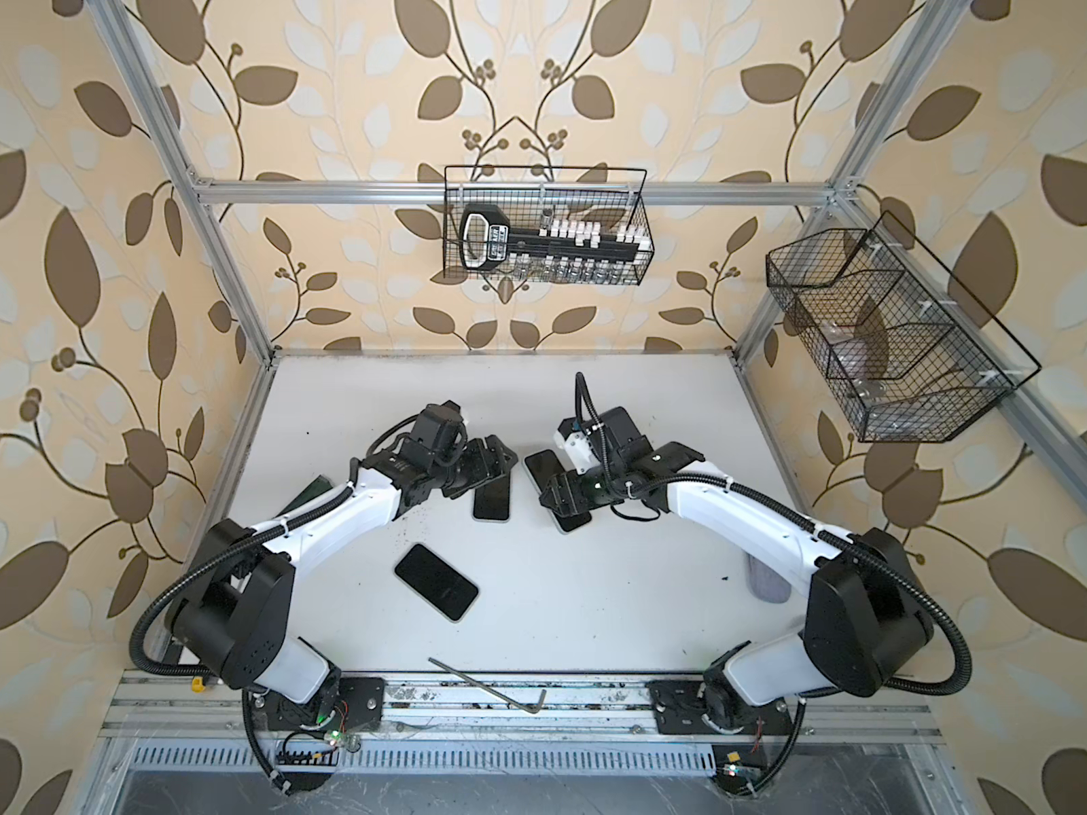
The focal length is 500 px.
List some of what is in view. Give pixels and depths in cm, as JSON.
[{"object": "black socket holder tool", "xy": [564, 250], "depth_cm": 84.6}, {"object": "black phone tilted front", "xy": [441, 584], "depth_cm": 86.9}]
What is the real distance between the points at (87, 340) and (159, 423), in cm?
20.6
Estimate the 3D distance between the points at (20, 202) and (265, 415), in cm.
59.5
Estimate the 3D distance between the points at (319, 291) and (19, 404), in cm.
61.8
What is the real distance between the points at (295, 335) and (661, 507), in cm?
95.6
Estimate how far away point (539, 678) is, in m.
0.780
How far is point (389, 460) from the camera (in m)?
0.648
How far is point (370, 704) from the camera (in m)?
0.750
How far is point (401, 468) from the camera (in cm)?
63.9
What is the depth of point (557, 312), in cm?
117.6
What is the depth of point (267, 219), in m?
0.996
